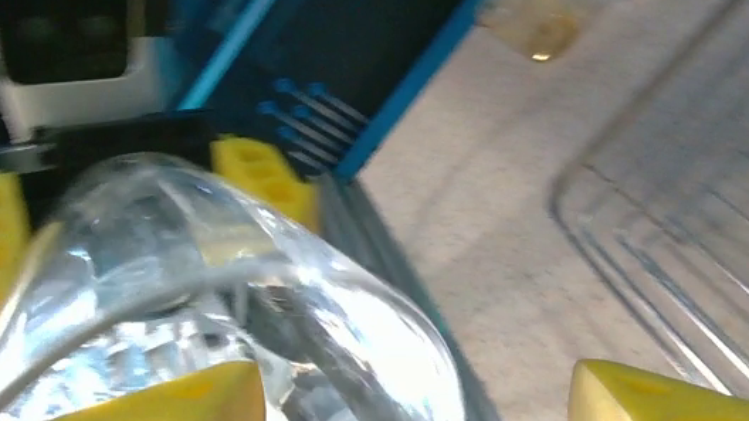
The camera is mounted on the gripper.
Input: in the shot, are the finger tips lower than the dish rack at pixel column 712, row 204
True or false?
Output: True.
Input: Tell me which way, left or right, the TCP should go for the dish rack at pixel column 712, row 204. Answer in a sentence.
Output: Measured against the claw, the dish rack at pixel column 712, row 204 lies right.
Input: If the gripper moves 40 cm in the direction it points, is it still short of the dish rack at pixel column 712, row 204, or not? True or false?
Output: False
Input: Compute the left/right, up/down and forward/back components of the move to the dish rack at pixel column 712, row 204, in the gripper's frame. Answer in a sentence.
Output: It's 20.3 cm right, 10.6 cm down and 26.1 cm forward in the gripper's frame.
